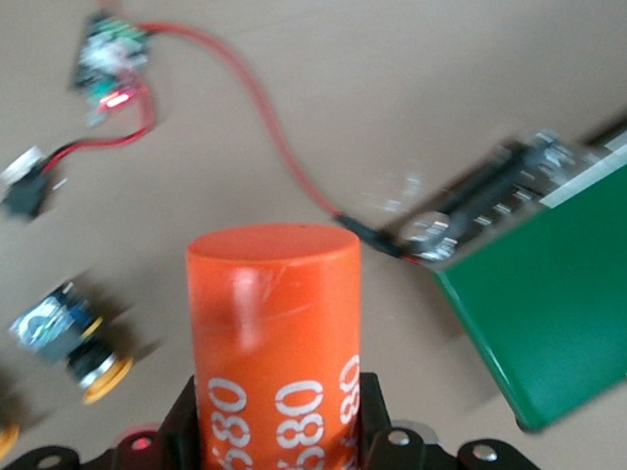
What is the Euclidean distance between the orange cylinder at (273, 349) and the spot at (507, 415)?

Roughly 0.378 metres.

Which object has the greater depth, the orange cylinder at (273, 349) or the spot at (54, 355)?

The spot at (54, 355).

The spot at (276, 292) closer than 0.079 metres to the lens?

Nope.

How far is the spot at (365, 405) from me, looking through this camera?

Roughly 0.136 metres.

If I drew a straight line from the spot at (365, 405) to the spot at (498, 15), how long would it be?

Roughly 0.293 metres.

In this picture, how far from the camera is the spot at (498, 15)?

Roughly 0.319 metres.

